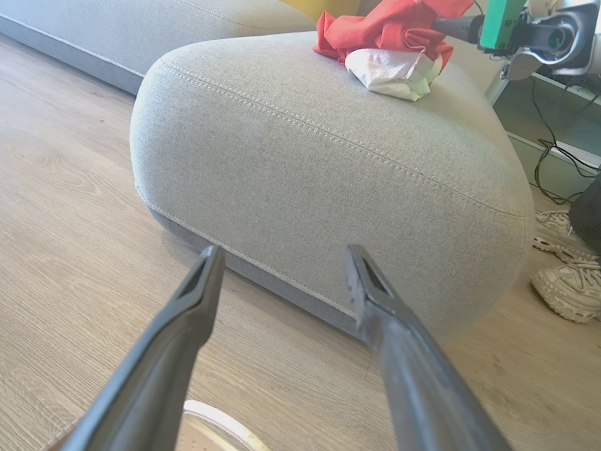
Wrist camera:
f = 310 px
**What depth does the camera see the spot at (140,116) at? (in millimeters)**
415 mm.

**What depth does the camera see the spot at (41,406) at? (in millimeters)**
363 mm.

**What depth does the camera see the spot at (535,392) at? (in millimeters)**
584 mm.

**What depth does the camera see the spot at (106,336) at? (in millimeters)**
445 mm.

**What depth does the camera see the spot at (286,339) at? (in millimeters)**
527 mm.

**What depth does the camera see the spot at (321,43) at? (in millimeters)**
455 mm.

